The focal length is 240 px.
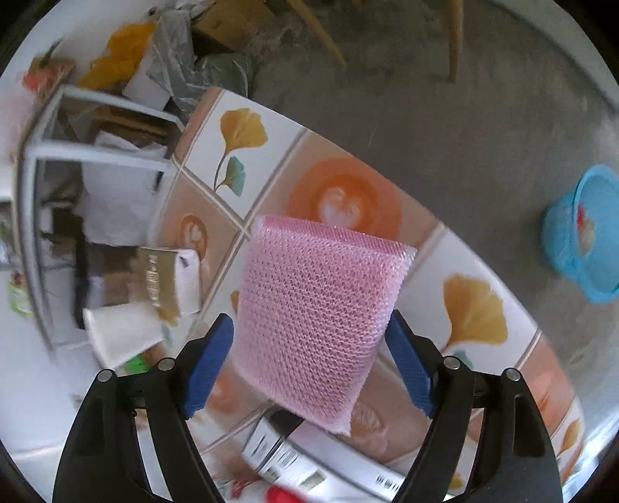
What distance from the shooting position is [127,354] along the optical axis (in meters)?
0.174

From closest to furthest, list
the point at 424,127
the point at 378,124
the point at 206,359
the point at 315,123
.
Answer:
1. the point at 206,359
2. the point at 424,127
3. the point at 378,124
4. the point at 315,123

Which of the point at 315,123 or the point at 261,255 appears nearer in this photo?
the point at 261,255

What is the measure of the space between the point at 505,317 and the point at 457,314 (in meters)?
0.028

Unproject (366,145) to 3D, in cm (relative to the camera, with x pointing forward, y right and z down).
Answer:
(57.0, 15.8, -29.1)

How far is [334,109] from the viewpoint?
0.598m

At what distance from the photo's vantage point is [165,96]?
84.2cm

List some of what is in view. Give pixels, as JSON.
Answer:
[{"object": "blue basket", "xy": [561, 248]}, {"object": "pink mesh sponge", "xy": [317, 310]}]

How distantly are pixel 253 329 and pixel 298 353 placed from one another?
2.6 cm

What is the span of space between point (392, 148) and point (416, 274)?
0.544 metres

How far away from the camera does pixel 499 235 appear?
43.0 centimetres

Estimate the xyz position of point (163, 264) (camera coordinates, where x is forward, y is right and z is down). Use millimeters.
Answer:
(158, -109, 7)

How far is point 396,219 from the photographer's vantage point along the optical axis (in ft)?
0.354

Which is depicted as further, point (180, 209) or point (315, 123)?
point (315, 123)

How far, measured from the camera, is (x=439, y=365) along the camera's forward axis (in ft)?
0.222

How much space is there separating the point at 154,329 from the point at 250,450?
6.35 inches

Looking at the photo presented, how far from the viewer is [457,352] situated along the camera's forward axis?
0.306 feet

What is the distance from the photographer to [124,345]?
6.70 inches
